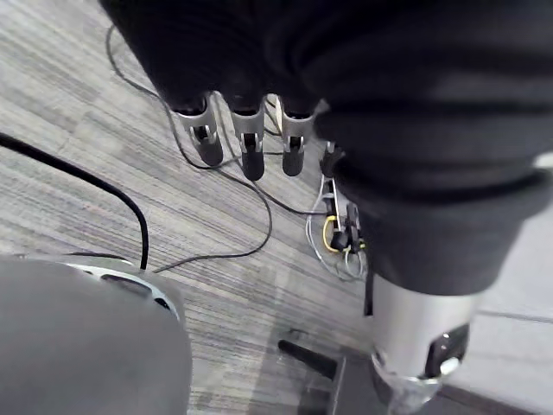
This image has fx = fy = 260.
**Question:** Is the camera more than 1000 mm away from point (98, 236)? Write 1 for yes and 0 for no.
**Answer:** 0

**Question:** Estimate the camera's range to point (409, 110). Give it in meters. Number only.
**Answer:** 0.044

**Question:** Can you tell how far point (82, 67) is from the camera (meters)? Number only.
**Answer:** 0.530

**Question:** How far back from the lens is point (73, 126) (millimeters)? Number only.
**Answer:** 509

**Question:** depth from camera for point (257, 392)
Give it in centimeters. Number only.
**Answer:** 63.6

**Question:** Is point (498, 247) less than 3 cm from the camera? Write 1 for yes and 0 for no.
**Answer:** 0

